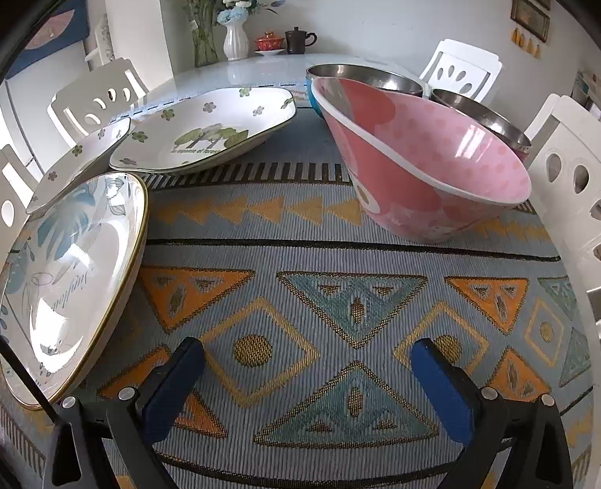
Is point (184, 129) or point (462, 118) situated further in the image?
point (184, 129)

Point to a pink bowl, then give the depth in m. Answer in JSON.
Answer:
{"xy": [426, 163], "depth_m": 0.177}

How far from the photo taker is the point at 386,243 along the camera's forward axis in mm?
144

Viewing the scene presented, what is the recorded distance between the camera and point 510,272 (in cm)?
12.8

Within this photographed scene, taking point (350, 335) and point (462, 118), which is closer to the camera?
point (350, 335)

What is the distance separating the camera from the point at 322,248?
0.143 m

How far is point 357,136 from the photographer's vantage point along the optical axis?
0.090 meters

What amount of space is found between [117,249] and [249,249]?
10.2cm

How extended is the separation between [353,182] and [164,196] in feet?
0.493

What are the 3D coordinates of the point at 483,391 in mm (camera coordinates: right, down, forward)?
(63, 48, 54)

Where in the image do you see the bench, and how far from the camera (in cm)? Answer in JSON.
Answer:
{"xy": [240, 75], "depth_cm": 44.5}

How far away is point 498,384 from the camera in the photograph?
0.084m

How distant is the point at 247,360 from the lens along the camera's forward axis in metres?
0.104

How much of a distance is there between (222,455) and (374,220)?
0.516 ft

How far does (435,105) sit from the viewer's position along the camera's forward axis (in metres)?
0.154

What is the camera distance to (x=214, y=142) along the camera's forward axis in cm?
21.5

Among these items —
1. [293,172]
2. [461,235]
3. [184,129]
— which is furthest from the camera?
[184,129]

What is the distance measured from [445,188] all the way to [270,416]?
0.120 m

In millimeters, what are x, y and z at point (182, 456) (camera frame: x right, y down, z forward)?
(-57, 96, 71)
